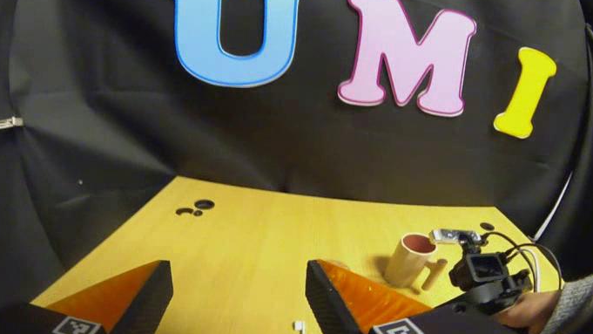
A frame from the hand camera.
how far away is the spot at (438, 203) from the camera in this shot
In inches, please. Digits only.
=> 32
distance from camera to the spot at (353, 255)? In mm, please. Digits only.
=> 587
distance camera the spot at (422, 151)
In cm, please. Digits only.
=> 71
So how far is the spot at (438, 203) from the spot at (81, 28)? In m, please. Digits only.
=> 1.19
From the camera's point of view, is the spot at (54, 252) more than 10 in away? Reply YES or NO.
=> YES
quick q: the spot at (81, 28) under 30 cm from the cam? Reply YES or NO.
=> NO
